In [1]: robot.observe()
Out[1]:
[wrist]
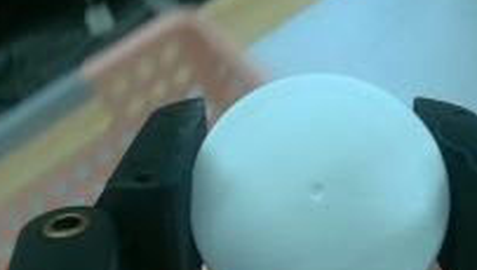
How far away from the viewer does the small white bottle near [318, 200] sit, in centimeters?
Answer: ~8.8 centimetres
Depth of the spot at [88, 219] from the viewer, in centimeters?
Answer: ~8.0 centimetres
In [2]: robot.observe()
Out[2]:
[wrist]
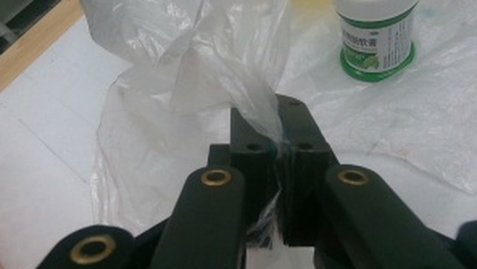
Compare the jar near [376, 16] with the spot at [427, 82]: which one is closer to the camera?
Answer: the jar near [376, 16]
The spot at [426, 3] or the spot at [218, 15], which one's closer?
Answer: the spot at [218, 15]
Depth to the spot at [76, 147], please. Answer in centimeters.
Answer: ~23.4 centimetres
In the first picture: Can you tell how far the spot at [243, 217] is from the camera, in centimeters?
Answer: ~8.9 centimetres
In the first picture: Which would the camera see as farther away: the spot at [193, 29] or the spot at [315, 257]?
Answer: the spot at [193, 29]
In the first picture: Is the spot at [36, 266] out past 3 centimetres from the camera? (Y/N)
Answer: Y
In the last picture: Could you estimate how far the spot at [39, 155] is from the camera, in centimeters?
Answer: ~24.1 centimetres
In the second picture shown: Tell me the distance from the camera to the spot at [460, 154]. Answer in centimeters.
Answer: ~15.3 centimetres
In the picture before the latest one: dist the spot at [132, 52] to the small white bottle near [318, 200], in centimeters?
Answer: ~19.4 centimetres
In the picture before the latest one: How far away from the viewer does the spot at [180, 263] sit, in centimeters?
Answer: ~8.3 centimetres
